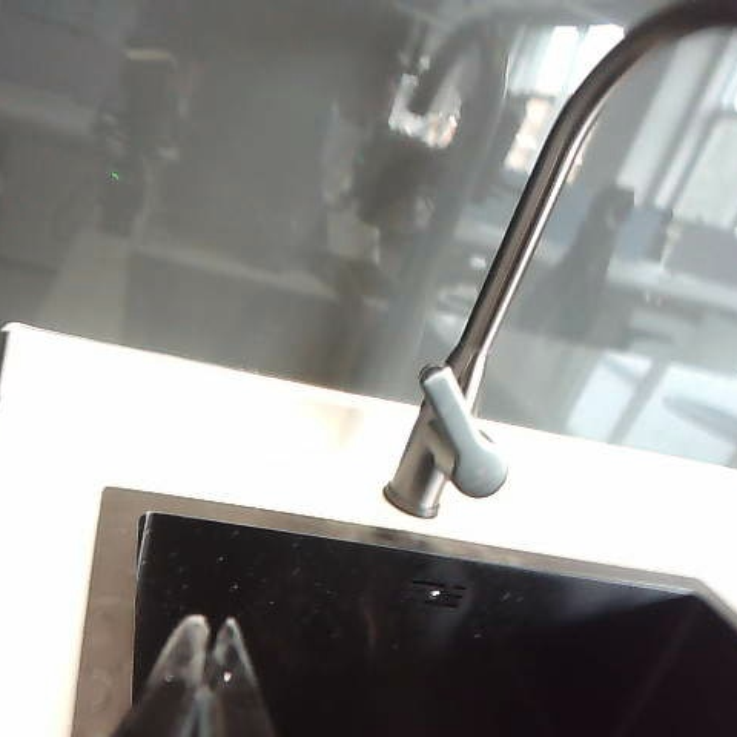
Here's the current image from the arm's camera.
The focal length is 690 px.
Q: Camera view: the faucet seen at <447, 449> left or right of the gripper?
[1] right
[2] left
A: 1
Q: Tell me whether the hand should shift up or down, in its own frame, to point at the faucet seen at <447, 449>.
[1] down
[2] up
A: 1
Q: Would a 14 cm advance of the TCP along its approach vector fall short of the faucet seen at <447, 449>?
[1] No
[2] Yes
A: 2
